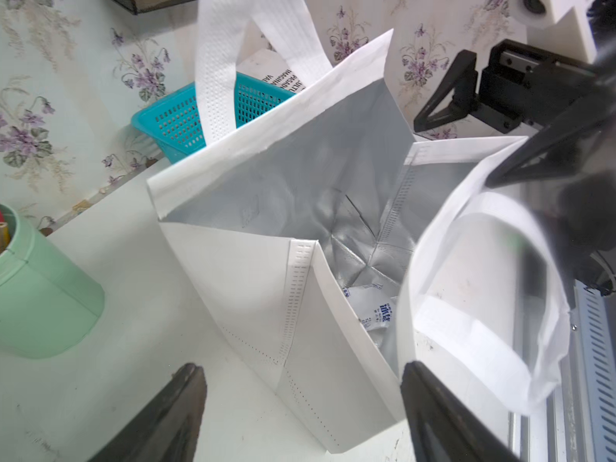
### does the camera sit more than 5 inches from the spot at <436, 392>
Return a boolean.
false

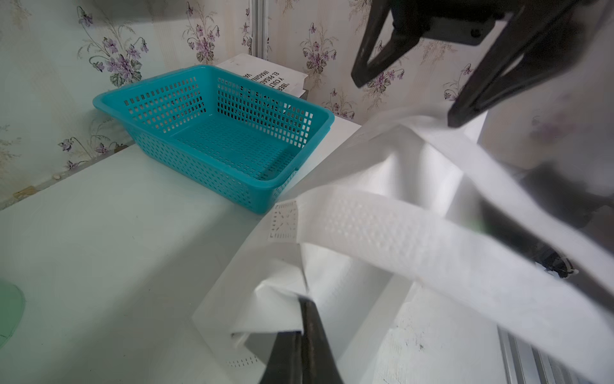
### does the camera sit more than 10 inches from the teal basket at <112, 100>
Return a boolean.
true

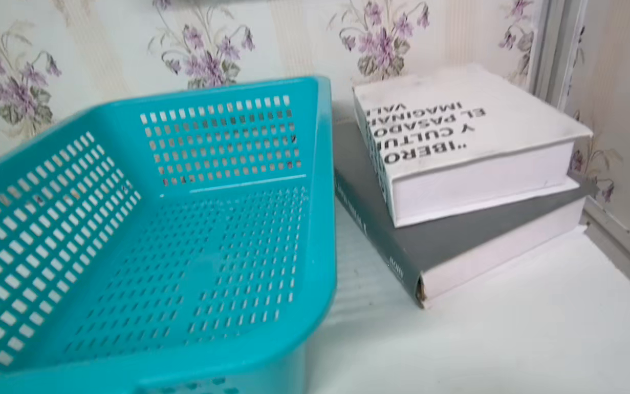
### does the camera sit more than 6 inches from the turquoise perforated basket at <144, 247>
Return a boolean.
true

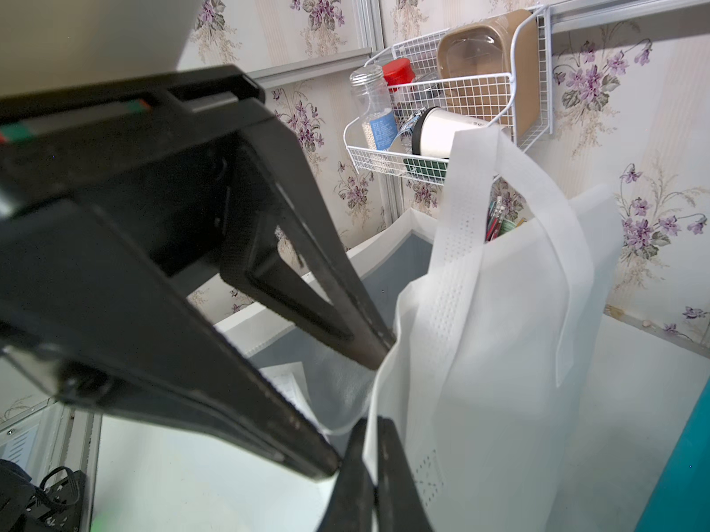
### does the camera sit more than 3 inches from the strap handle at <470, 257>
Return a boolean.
true

